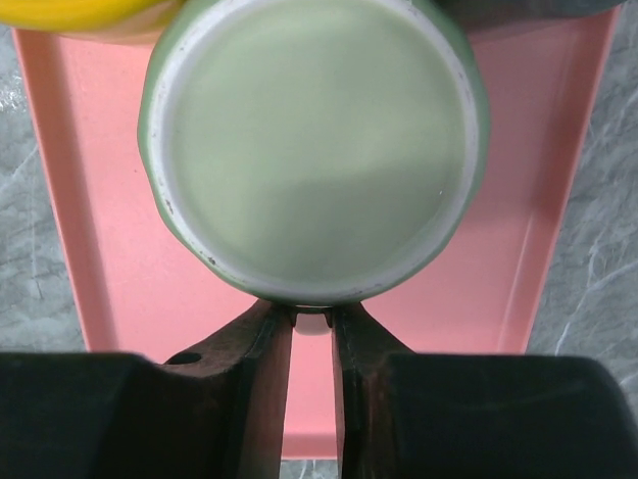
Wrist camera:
[INFO] the surface at (273, 351) depth (from camera): 8.7 centimeters
[INFO] the surface at (217, 78) distance from viewpoint: 8.8 centimeters
[INFO] camera depth of the surface at (120, 54): 15.8 centimeters
